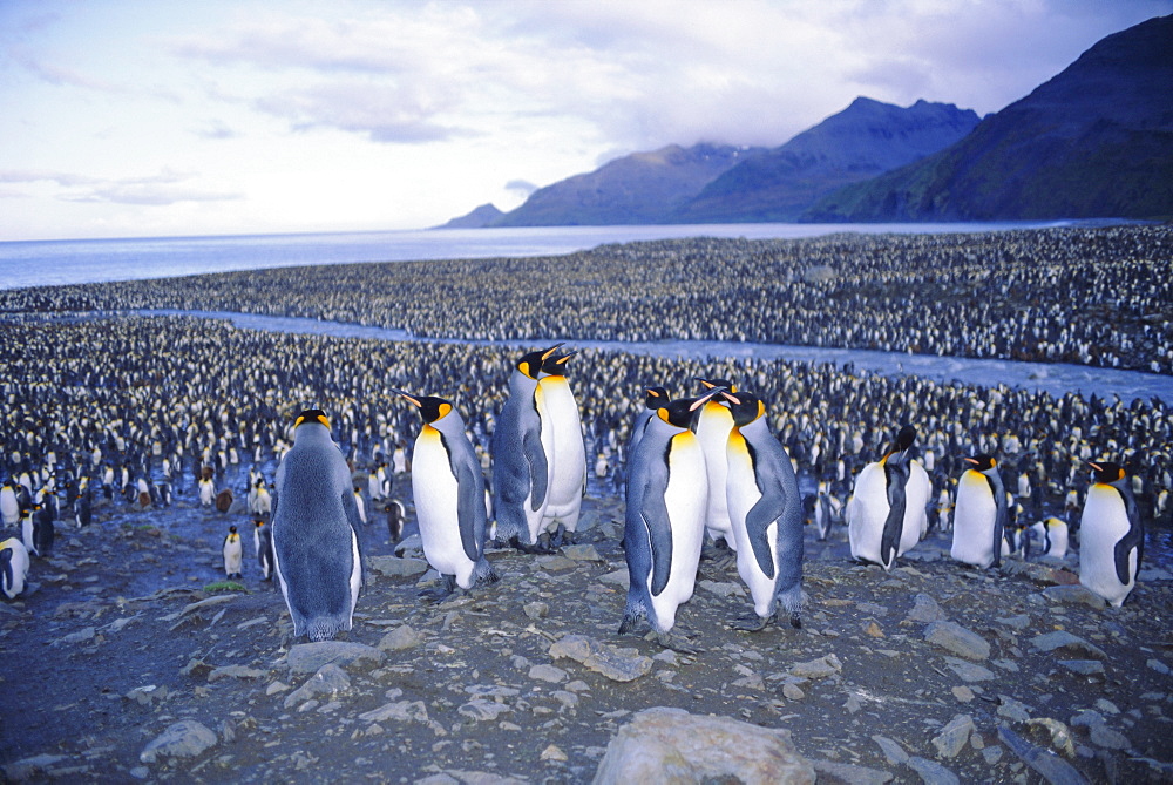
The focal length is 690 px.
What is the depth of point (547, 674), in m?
3.539
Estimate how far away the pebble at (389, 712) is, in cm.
313.7
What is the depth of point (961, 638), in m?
4.121
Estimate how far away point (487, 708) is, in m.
3.182
